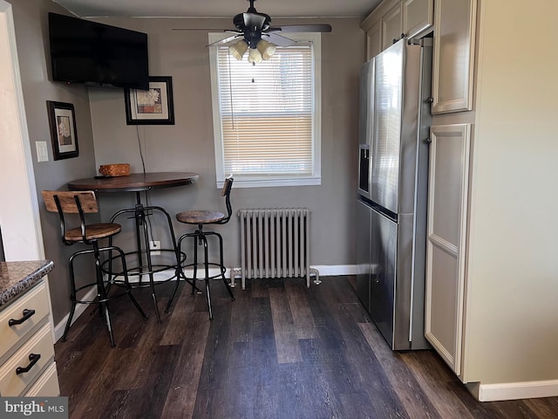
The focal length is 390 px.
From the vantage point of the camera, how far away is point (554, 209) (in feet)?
6.00

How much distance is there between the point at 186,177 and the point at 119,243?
117 cm

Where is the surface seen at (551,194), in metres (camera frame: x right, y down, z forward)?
(1.27, -0.07, 1.82)

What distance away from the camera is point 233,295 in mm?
3357

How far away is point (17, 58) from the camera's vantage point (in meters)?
2.28

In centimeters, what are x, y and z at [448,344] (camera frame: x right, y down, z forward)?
(92, 73, 210)

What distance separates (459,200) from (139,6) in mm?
2770

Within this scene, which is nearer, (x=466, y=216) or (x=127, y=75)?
(x=466, y=216)

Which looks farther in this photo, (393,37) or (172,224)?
(172,224)

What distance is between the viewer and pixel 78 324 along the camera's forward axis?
113 inches

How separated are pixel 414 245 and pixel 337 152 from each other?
1.55 m

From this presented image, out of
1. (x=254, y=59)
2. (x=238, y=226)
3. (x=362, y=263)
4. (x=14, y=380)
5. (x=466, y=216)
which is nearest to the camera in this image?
(x=14, y=380)

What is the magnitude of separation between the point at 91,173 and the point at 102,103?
0.62 meters

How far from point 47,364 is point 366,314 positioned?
86.6 inches

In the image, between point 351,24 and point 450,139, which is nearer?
point 450,139

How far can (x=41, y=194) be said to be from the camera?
2.48 metres

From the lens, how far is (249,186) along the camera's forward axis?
364cm

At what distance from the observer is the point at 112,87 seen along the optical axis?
3242 mm

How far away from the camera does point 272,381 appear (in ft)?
7.16

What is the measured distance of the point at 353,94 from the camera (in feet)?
11.7

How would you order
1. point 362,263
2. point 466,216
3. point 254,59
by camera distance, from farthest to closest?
point 362,263 > point 254,59 > point 466,216

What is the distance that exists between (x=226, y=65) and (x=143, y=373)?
2.54m

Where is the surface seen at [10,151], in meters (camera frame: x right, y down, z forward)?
(-1.59, -0.34, 2.30)
